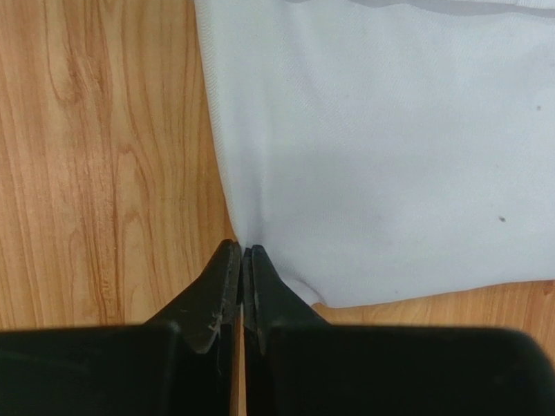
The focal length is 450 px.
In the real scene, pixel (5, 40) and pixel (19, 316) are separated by 10.0 cm, point to point.
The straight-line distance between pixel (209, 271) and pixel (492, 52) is 13.2 cm.
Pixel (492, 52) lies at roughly 16.8 cm from the camera.
